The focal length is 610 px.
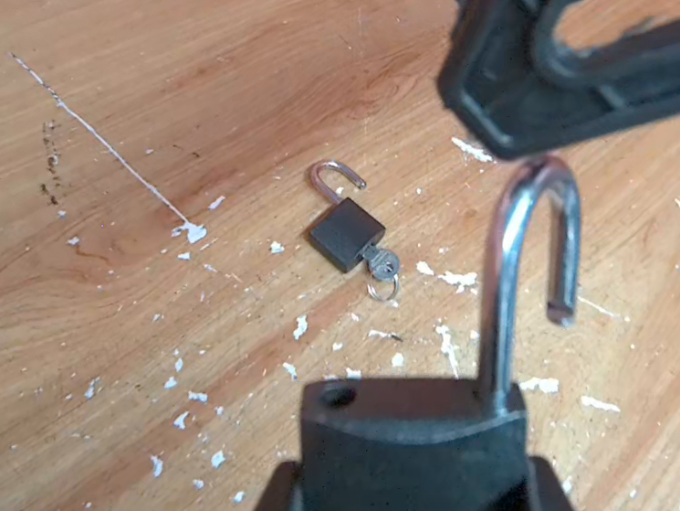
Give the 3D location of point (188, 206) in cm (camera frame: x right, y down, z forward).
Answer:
(-8.1, -2.8, 35.0)

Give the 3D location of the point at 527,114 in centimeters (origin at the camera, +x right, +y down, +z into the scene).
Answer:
(2.4, -1.7, 7.6)

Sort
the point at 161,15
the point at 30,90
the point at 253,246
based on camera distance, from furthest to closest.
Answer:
the point at 161,15
the point at 30,90
the point at 253,246

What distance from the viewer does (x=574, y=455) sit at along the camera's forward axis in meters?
0.295

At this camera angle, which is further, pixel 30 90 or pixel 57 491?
pixel 30 90

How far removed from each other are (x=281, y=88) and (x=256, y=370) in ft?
0.587

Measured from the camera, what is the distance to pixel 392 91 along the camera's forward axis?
16.05 inches

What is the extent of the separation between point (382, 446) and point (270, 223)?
0.266 meters

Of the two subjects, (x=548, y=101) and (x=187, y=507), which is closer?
(x=548, y=101)

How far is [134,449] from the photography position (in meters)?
0.287

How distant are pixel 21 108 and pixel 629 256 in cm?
36.8

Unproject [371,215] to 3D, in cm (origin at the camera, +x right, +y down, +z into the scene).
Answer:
(1.9, -2.4, 35.5)

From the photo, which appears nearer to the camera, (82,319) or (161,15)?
(82,319)

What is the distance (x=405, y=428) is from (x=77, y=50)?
0.391 metres

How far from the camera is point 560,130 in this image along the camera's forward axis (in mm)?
75

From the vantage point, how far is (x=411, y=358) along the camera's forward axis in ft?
1.031

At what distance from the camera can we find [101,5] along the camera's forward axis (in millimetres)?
427

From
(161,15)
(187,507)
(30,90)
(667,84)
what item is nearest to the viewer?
(667,84)

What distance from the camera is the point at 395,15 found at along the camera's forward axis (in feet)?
1.475

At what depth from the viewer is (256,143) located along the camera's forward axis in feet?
1.230

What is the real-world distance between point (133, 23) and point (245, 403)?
26.2 centimetres

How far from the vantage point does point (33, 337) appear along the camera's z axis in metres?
0.308

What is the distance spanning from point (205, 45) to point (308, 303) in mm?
197
